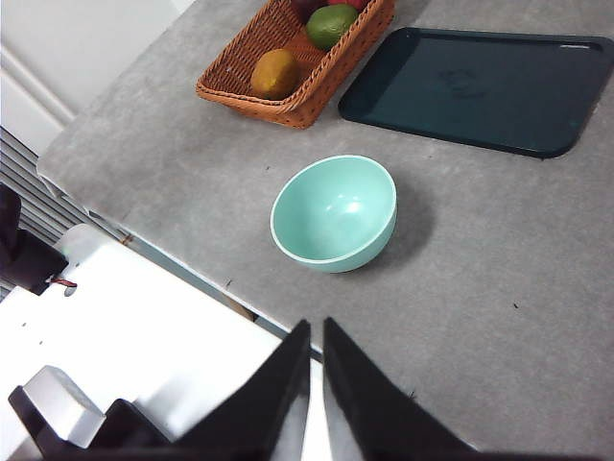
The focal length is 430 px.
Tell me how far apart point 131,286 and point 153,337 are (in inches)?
3.31

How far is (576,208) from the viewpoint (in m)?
0.36

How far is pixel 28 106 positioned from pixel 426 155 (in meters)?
1.36

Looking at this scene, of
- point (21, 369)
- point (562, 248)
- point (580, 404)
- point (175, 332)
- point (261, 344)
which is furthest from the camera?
point (21, 369)

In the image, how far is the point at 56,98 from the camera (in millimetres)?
1382

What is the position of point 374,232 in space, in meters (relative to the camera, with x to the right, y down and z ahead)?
(0.058, 0.004, 0.421)

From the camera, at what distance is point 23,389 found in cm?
39.1

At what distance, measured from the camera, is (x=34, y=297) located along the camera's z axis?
1.837 ft

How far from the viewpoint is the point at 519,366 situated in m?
0.32

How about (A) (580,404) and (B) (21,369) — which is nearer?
(A) (580,404)

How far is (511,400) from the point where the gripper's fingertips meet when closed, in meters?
0.24

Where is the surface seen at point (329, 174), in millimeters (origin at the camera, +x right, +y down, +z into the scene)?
(16, -58, 457)

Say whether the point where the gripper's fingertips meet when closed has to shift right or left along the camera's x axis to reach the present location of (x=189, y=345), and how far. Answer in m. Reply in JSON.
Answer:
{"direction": "left", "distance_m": 0.126}

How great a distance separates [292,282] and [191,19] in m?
0.68

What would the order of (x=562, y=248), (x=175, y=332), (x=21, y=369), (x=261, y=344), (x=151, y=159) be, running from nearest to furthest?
1. (x=562, y=248)
2. (x=261, y=344)
3. (x=175, y=332)
4. (x=21, y=369)
5. (x=151, y=159)

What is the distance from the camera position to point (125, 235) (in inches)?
23.32

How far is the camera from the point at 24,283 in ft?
1.75

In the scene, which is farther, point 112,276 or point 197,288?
point 112,276

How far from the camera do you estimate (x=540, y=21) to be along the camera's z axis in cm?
50.0

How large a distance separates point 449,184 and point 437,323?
143mm

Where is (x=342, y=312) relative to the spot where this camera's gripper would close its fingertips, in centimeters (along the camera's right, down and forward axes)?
(2.4, 4.6, 26.8)

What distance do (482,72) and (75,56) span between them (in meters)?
1.32

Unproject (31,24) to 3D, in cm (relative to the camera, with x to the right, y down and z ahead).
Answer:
(-81.2, -58.7, 123.5)

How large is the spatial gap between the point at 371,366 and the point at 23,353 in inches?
22.00

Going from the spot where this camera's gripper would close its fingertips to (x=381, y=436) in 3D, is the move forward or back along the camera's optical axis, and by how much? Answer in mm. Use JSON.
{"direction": "back", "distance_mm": 54}

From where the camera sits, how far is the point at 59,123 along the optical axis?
55.80 inches
